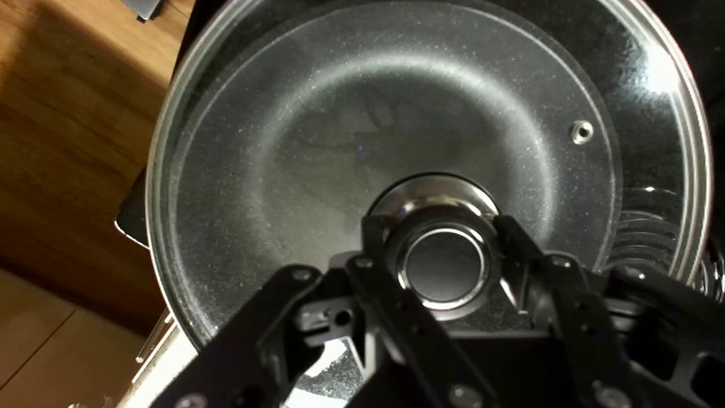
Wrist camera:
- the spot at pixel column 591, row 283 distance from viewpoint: 12 cm.
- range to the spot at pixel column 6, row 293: 112 cm.
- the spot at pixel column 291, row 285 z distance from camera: 11 cm.
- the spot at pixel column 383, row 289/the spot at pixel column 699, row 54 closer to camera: The spot at pixel column 383, row 289.
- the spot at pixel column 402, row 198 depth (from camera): 18 cm.
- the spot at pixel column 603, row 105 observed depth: 20 cm.
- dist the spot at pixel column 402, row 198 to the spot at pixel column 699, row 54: 27 cm.
